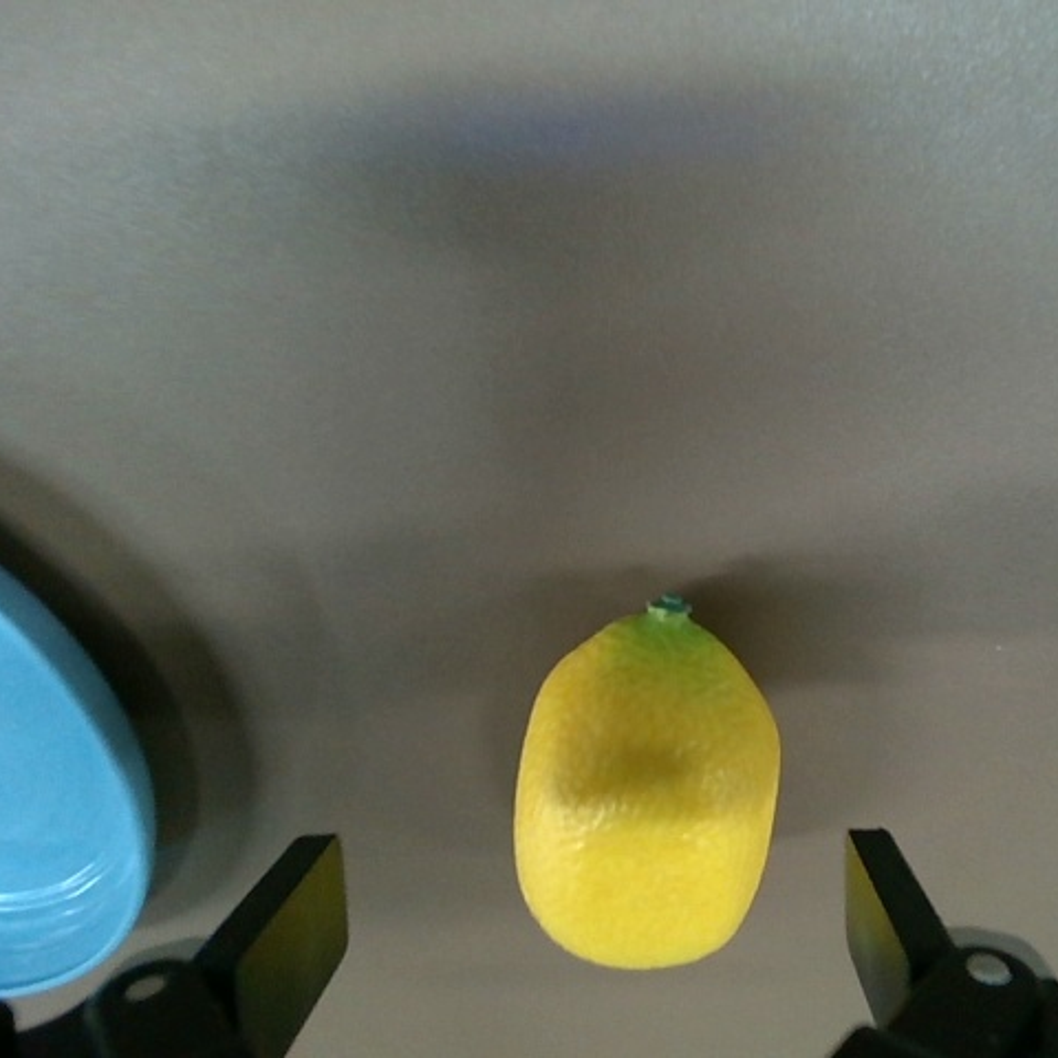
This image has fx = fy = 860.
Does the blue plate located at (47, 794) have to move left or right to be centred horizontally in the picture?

right

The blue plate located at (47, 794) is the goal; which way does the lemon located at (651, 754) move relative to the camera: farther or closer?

farther

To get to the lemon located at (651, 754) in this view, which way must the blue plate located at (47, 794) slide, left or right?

right

